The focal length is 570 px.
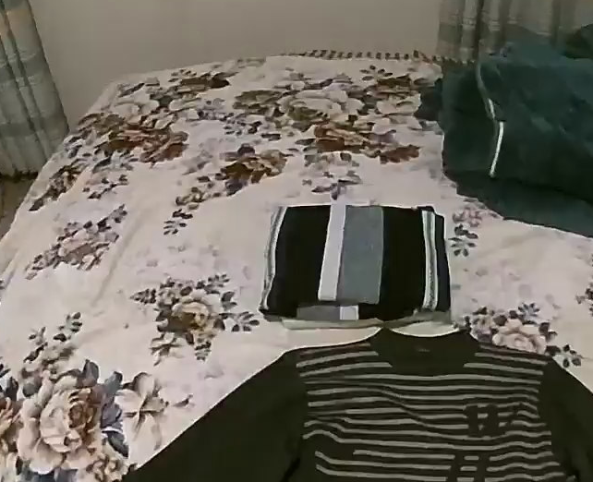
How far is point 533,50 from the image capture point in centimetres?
118.5

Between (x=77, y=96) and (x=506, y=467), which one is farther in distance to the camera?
(x=77, y=96)

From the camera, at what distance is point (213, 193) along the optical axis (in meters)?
1.15

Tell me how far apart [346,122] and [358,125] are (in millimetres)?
30

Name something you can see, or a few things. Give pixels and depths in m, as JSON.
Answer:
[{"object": "floral bed", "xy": [94, 350], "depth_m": 0.879}]

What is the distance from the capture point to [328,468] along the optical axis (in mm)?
702

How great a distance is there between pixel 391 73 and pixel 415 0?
1.179ft

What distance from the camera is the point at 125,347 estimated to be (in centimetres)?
87.8

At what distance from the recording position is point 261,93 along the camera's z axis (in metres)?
1.46

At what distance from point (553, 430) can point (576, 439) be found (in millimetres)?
38

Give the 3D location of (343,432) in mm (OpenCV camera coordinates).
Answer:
(64, 260, 742)

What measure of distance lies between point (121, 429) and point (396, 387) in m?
0.41

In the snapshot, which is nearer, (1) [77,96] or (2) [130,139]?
(2) [130,139]

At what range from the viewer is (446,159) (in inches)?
43.98

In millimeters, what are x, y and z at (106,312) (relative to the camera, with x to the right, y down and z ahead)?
(-326, 112, 937)

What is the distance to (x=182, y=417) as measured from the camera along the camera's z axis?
2.539ft

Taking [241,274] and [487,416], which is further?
[241,274]

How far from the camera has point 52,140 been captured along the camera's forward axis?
198.0 cm
